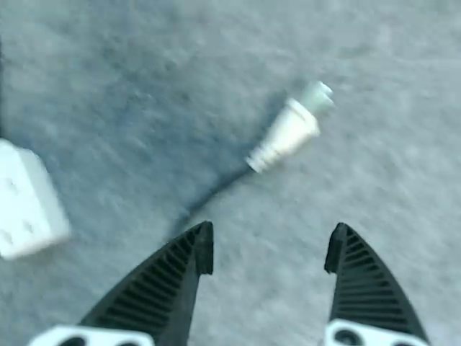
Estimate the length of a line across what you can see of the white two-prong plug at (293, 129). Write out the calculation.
Real span ≈ 5.6 cm
Edges: (266, 169), (324, 84)
Apparent span = sqrt((324 - 266)^2 + (169 - 84)^2) = 103 px
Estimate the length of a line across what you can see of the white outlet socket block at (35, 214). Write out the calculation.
Real span ≈ 5.2 cm
Edges: (35, 154), (35, 251)
Apparent span = 251 - 154 = 97 px
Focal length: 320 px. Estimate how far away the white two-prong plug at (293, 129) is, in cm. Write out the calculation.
Distance = focal length * real span / apparent span = 320 * 5.6 / 103 = 17.4 cm
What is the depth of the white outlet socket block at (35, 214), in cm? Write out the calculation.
Distance = focal length * real span / apparent span = 320 * 5.2 / 97 = 17.2 cm
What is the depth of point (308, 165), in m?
0.17
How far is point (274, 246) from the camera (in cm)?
17.4
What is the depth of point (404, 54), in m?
0.18
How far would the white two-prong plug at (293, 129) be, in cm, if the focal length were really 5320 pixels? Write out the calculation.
Distance = focal length * real span / apparent span = 5320 * 5.6 / 103 = 289.2 cm
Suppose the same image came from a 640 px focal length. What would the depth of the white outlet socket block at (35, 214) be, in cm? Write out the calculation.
Distance = focal length * real span / apparent span = 640 * 5.2 / 97 = 34.3 cm
